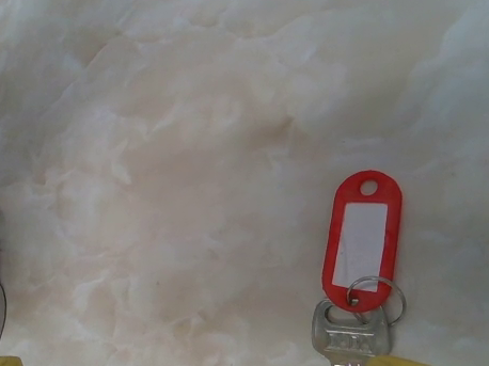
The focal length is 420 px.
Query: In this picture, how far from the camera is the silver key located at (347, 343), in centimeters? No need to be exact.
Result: Estimated at 14 centimeters.
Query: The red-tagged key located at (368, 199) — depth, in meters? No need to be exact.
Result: Maybe 0.14 meters.
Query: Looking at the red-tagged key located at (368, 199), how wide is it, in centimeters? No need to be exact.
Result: Somewhere near 2 centimeters.
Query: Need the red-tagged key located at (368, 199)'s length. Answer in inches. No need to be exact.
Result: It's about 2 inches long.
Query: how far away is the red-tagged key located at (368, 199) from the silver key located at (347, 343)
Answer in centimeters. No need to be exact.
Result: roughly 5 centimeters
